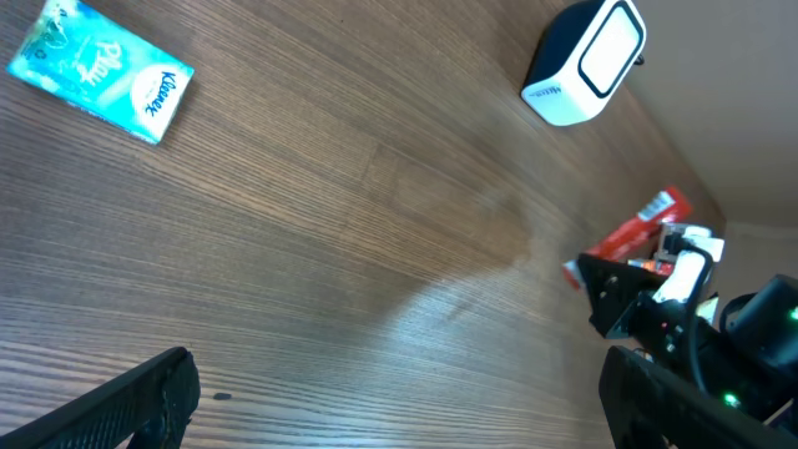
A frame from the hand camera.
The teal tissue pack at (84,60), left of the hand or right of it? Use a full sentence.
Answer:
The teal tissue pack at (84,60) lies to the gripper's left.
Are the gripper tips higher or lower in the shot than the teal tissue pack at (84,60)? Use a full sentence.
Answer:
The gripper tips are lower in the shot.
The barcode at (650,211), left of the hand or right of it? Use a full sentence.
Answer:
The barcode at (650,211) lies to the gripper's right.
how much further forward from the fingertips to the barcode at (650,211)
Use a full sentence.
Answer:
Depth-wise, along the approach, the barcode at (650,211) lies in front of the fingers by 0.316 m.
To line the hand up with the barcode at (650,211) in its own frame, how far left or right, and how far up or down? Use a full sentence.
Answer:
The sideways and vertical offset from the gripper's axis to the barcode at (650,211) is 0.263 m right and 0.100 m down.
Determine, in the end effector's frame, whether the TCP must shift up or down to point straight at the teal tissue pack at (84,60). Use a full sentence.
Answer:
In the end effector's frame, the vertical direction toward the teal tissue pack at (84,60) is up.
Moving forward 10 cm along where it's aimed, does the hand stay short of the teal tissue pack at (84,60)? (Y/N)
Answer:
Y
